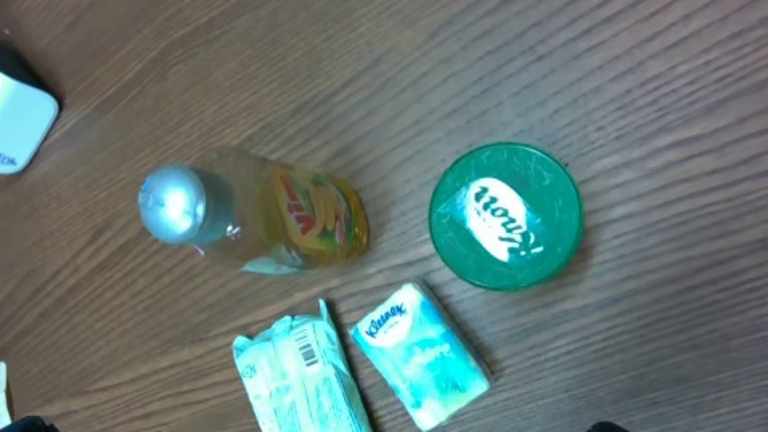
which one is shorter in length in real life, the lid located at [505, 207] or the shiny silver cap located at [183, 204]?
shiny silver cap
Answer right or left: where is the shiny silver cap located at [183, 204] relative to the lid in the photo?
left
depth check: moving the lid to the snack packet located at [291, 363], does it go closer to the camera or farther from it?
farther
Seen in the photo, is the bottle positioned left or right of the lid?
left
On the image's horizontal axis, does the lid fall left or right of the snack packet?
right
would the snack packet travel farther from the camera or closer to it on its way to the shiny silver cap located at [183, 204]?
closer
